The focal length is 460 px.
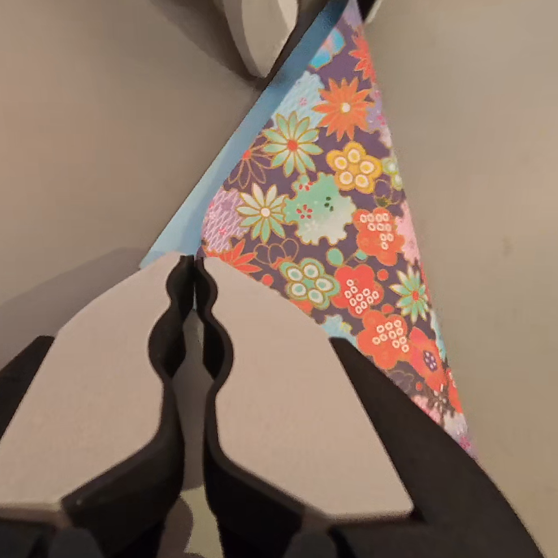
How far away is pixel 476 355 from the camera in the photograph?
0.658 ft

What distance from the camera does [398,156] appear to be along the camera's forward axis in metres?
0.200

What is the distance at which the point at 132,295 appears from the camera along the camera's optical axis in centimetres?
10.1

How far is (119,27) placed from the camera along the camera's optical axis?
15.1 cm

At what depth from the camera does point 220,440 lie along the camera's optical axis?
0.233ft

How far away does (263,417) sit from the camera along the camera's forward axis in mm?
77

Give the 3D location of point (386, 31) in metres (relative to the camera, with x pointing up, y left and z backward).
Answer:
(0.104, -0.042, -0.209)

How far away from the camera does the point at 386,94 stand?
8.01 inches

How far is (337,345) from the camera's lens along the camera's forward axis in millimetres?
96

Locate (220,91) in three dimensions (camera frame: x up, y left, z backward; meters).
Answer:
(0.067, 0.023, -0.166)

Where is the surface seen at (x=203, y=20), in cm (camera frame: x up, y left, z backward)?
(9.4, 3.0, -16.7)

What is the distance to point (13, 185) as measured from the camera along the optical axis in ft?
0.412
